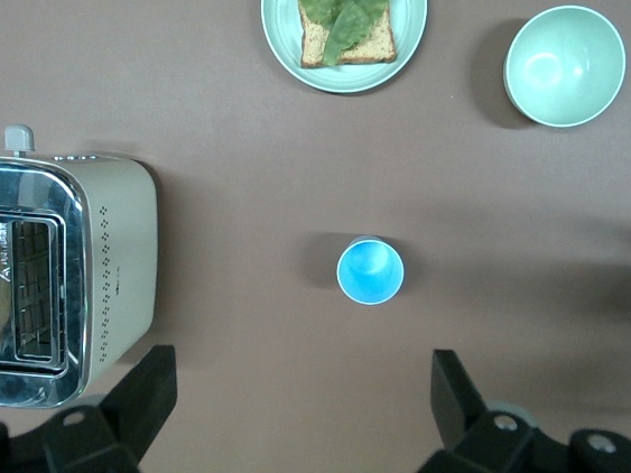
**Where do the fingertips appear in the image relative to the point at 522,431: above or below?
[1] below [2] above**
2

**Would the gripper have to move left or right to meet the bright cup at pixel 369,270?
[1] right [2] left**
1

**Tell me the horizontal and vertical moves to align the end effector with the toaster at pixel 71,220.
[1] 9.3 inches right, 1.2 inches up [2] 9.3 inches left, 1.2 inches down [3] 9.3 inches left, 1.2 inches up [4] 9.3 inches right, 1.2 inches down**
3

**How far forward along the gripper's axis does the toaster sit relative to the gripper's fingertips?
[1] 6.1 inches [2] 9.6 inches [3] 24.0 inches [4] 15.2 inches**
2

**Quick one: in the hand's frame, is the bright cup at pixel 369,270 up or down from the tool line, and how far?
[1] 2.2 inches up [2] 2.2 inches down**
2

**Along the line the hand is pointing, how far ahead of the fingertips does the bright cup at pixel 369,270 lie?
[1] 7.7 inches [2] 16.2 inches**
2

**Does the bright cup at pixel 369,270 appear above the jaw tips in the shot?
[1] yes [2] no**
1

